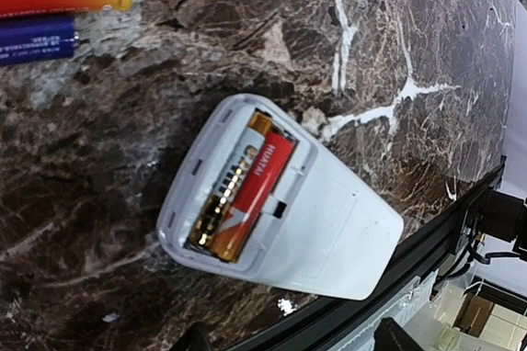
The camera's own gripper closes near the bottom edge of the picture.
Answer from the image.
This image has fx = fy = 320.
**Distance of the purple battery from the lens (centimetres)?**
4.8 centimetres.

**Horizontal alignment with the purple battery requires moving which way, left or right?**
Left.

